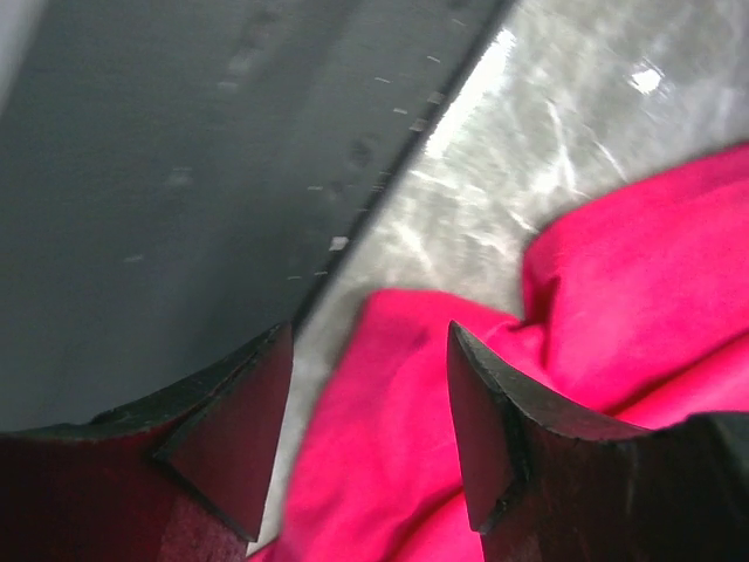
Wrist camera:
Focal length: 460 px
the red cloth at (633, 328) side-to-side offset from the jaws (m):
right 0.12
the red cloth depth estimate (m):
0.21
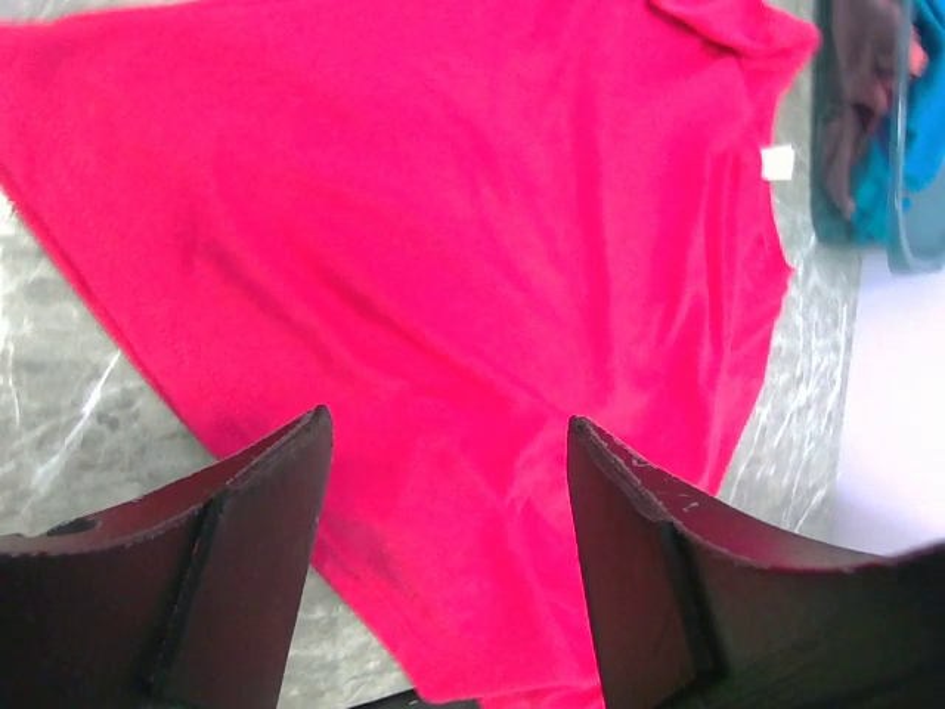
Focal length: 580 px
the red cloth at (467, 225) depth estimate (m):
0.31
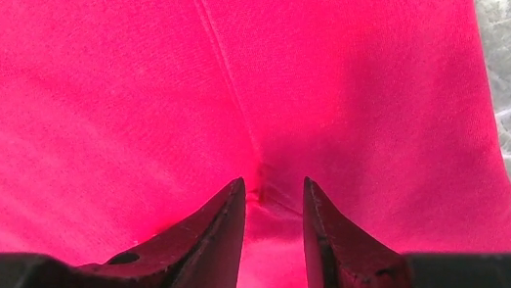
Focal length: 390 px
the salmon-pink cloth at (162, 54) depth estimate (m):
0.14
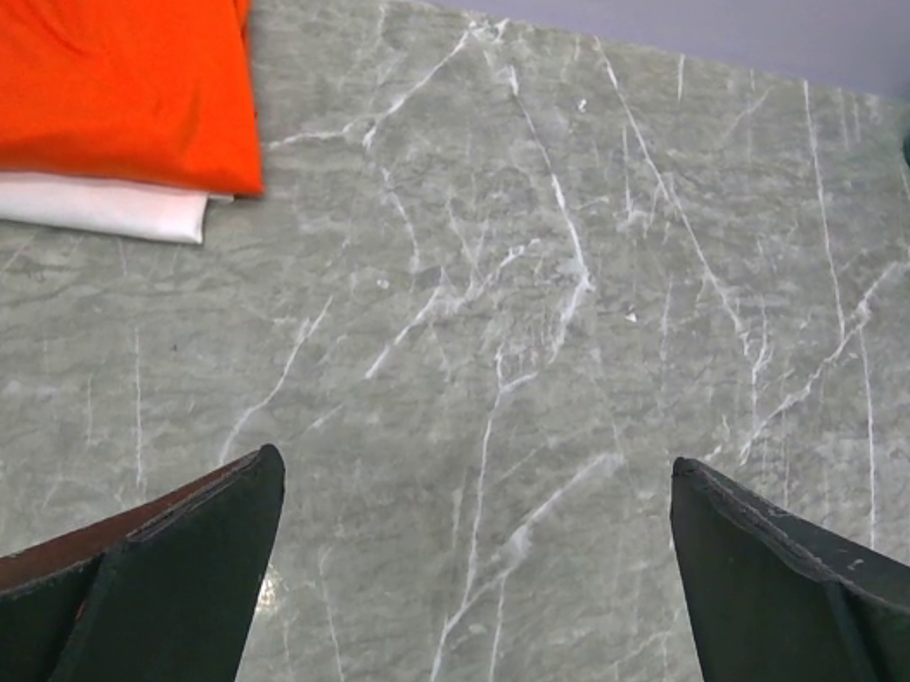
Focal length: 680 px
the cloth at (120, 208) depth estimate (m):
0.38
